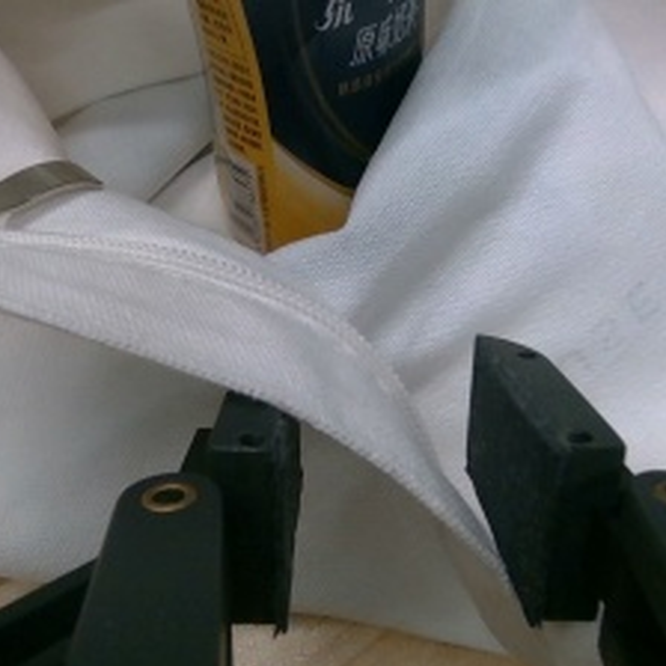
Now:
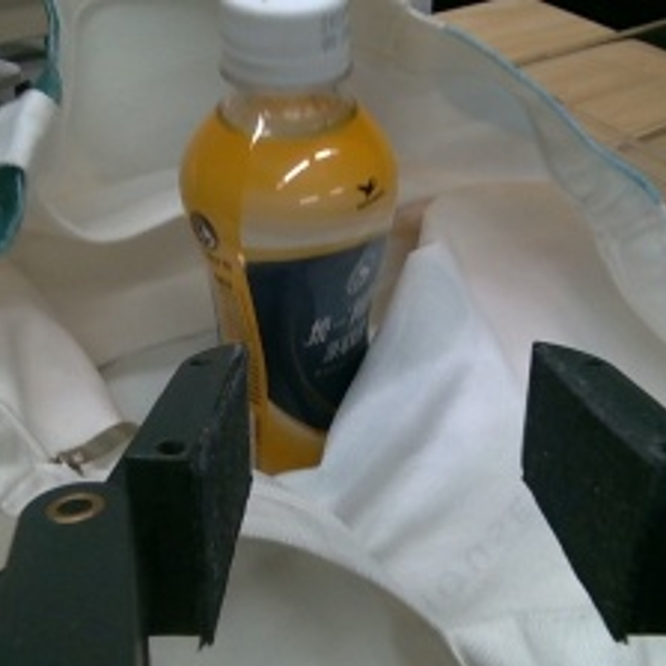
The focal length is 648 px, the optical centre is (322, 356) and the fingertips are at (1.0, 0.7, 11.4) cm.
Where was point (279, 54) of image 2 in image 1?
out of view
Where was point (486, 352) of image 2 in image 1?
[605, 62]
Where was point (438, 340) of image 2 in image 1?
[532, 41]
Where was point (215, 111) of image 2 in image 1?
out of view
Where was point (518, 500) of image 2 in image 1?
[640, 289]
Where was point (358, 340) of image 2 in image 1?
[406, 34]
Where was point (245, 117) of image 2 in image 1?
out of view
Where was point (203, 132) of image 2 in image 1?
out of view
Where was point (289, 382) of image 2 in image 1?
[300, 107]
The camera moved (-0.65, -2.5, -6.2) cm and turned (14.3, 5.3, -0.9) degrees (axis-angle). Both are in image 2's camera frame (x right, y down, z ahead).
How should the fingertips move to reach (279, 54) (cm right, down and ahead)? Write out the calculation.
Match in image 1: out of view, so can't triangulate
Depth by eye ≈ 14.5 cm
Right of the camera = (x - centre x) · depth / focal length = (279 - 322) · 14.5 / 648 = -1.0 cm
Down from the camera = (y - centre y) · depth / focal length = (54 - 356) · 14.5 / 648 = -6.8 cm
From the fingertips = (right, down, depth) - fingertips = (-1.0, -6.8, 14.5) - (1.0, 0.7, 11.4) = (-2.0, -7.5, 3.1) cm
Would the fingertips close on that exact spot? no
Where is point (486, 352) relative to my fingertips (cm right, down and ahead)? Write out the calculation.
Match in image 1: (605, 62)
Lens distortion: small
Without the rotation = (605, 62) rotated by (-14.3, -5.3, 0.9) degrees = (521, 250)
Disparity in y = 250 - 352 = -102 px
Pixels from centre = 250 - 356 = -106 px
Depth = (focal length · move down - pixels from centre · move ahead) / disparity = (648 · (-2.5) - (-106) · (-6.2)) / (-102) = (-1620 - 657.2) / (-102) = -2277.2 / (-102) = 22.3 cm
Right of the camera = (x - centre x) · depth / focal length = (486 - 322) · 22.3 / 648 = 5.6 cm
Down from the camera = (y - centre y) · depth / focal length = (352 - 356) · 22.3 / 648 = -0.1 cm
From the fingertips = (right, down, depth) - fingertips = (5.6, -0.1, 22.3) - (1.0, 0.7, 11.4) = (4.6, -0.8, 10.9) cm
Would the fingertips close on that exact spot? no
